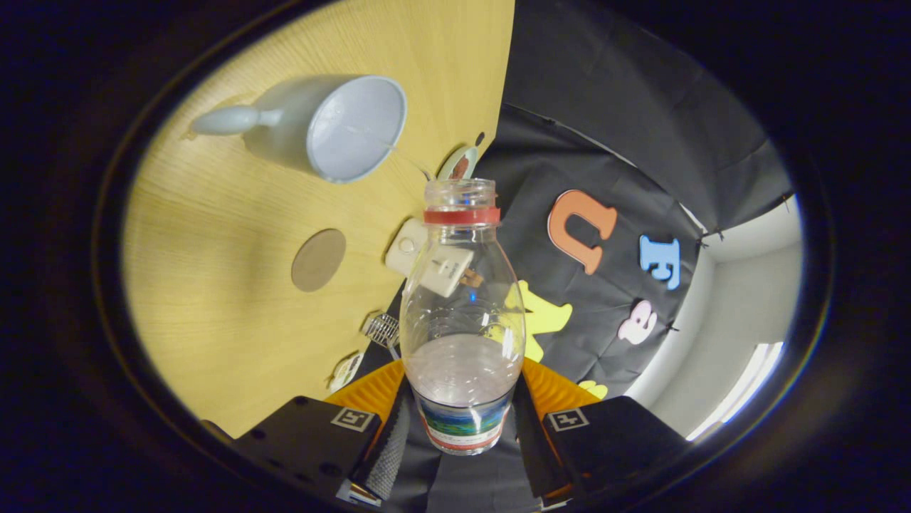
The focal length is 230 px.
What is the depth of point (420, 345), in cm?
9.6
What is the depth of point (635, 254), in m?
0.91
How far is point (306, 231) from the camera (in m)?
0.25
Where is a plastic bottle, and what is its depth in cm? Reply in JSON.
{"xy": [463, 311], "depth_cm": 9.2}
